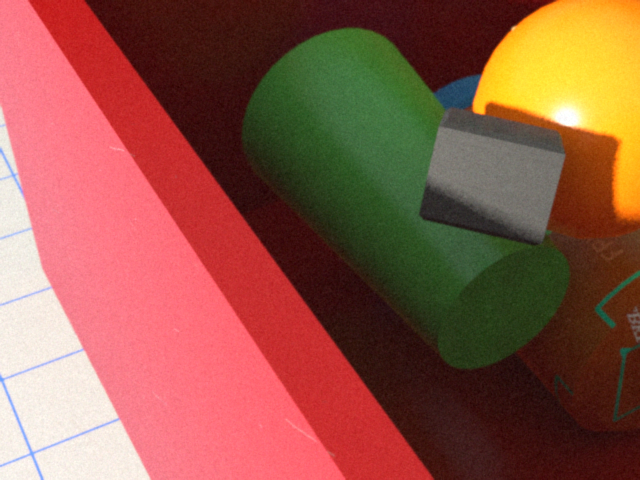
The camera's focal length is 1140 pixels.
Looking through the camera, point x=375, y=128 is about 359 mm away.
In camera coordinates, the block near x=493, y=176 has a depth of 278 mm.
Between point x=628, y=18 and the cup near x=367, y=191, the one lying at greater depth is the cup near x=367, y=191.
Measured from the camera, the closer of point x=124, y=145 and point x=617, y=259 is point x=124, y=145.
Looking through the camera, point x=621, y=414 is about 376 mm away.
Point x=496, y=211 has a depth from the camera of 280 mm.
